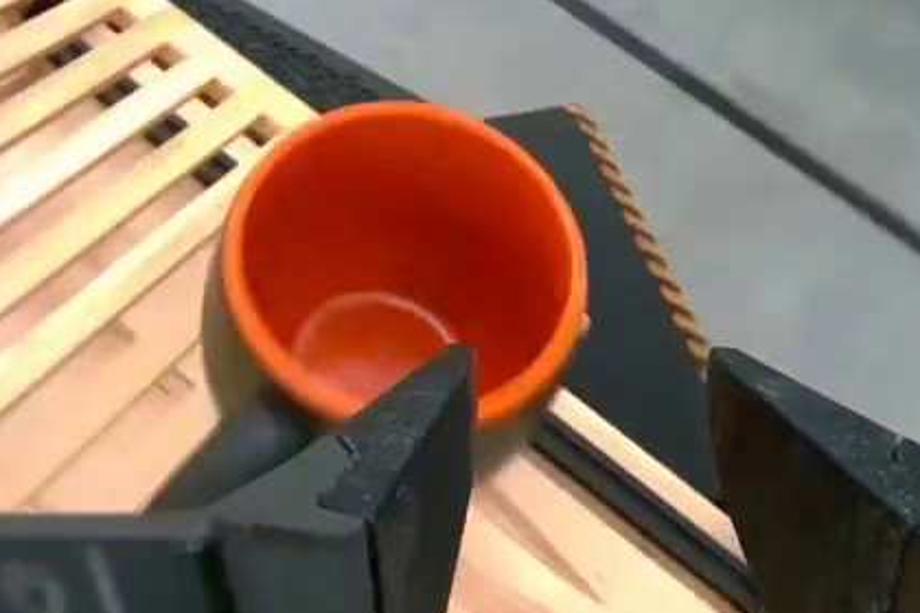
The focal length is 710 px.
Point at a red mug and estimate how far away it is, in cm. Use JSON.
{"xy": [404, 285], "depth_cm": 21.0}
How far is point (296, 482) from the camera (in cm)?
6.5
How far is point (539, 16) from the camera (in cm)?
157.3
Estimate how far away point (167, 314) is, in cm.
35.4
